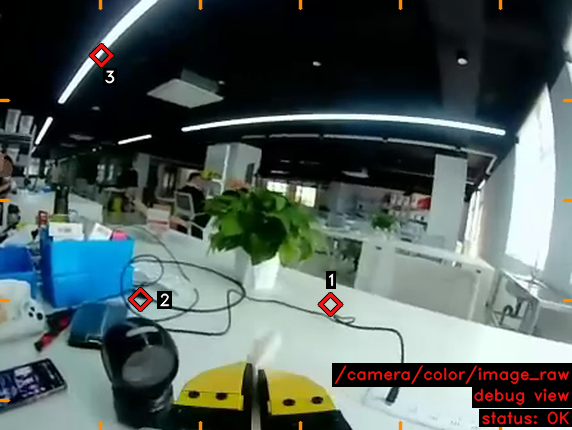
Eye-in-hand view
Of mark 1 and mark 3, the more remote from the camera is mark 3.
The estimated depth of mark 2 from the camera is 2 feet.
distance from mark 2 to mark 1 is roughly 2 feet
